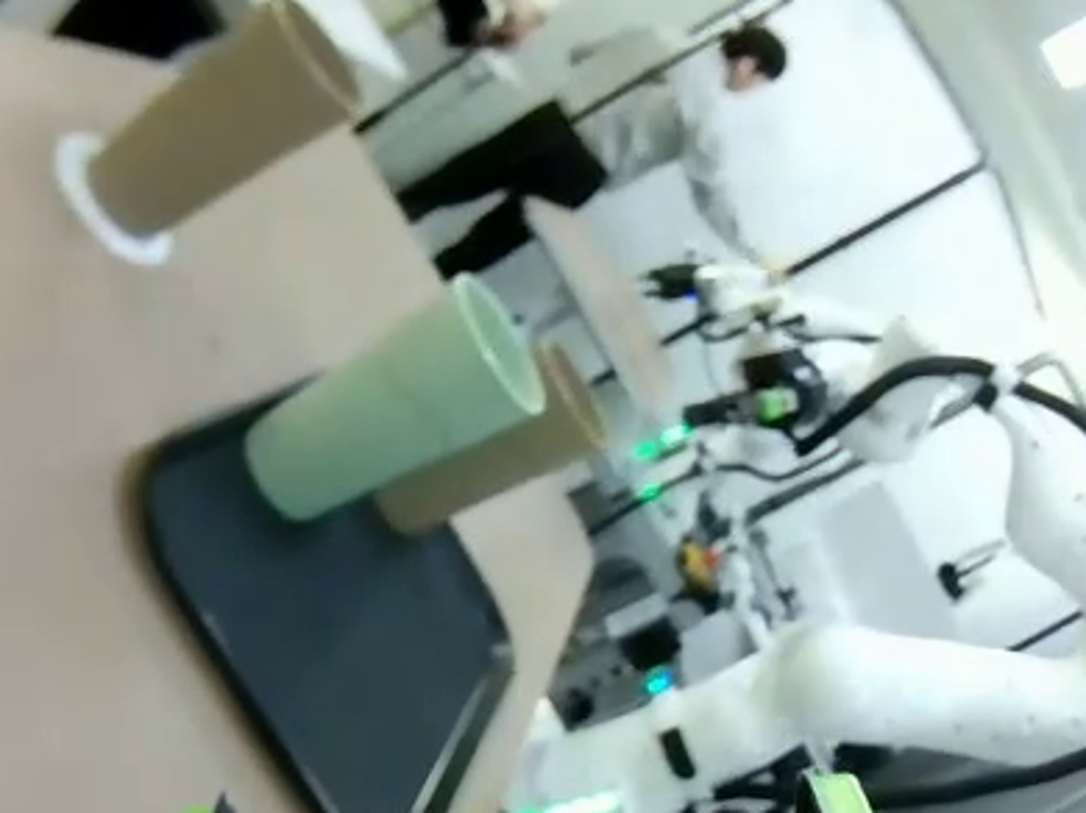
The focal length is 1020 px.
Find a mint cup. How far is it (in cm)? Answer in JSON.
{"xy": [446, 380], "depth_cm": 52.8}
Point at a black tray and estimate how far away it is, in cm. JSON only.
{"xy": [355, 636], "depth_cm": 59.7}
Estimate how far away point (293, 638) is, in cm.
53.6
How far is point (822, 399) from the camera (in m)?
1.013
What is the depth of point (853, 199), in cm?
390.7
